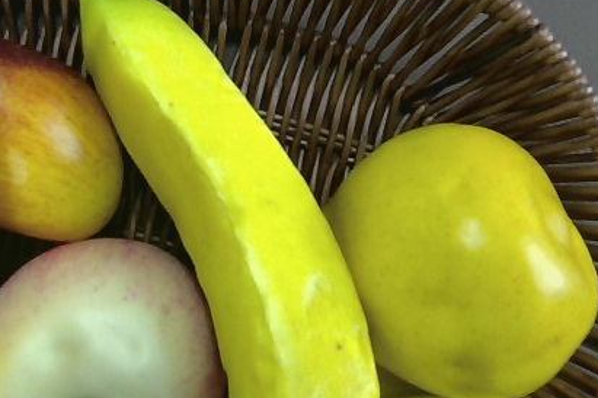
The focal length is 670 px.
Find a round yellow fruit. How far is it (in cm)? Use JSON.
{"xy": [469, 259], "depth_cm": 16.5}
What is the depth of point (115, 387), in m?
0.17
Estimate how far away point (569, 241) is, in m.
0.18
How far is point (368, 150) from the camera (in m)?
0.23
